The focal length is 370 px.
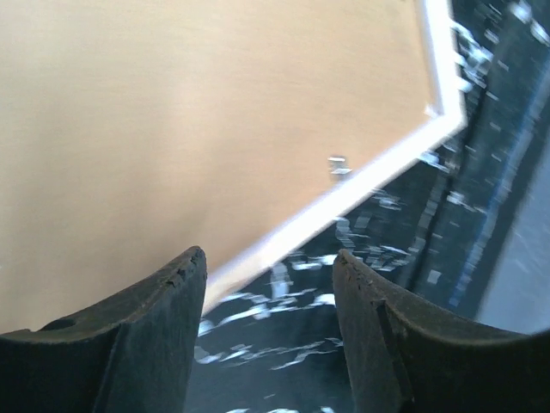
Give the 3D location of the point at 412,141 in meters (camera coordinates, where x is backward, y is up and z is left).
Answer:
(-0.273, 0.048, -0.102)

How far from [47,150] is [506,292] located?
483 mm

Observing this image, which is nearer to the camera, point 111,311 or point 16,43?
point 111,311

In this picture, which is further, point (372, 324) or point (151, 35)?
point (151, 35)

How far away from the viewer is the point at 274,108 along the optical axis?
212mm

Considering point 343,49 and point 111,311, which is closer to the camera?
point 111,311

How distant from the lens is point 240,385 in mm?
271

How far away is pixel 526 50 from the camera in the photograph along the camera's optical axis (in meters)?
0.33

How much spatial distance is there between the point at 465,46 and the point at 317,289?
22.2 cm

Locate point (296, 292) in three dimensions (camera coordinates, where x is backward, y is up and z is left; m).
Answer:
(-0.273, -0.064, -0.016)

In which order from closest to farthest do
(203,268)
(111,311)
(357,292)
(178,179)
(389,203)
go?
(111,311)
(357,292)
(203,268)
(178,179)
(389,203)

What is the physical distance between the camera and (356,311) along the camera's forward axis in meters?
0.11

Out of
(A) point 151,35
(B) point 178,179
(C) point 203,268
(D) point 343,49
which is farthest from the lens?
(D) point 343,49

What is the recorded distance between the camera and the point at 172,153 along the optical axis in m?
0.19

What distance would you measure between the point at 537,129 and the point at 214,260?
0.36m

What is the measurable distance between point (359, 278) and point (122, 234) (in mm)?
135

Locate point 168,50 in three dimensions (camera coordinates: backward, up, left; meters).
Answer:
(-0.177, 0.075, 0.051)

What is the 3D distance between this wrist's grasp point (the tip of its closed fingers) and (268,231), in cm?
8.5

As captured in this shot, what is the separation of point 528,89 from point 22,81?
400 mm

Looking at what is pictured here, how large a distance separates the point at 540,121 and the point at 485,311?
0.705ft

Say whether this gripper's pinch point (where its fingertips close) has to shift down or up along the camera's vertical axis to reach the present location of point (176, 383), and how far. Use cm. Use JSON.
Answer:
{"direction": "down", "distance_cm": 3.2}

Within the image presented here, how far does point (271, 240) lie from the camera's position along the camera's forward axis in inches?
9.29

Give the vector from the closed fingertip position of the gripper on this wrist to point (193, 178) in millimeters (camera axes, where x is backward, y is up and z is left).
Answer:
(-54, 34, 41)

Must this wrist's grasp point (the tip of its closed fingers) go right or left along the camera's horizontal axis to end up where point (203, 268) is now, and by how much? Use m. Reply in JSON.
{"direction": "left", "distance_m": 0.025}

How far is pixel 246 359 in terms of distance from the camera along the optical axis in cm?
26.6

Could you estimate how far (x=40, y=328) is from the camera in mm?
187

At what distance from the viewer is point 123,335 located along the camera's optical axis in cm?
6.9
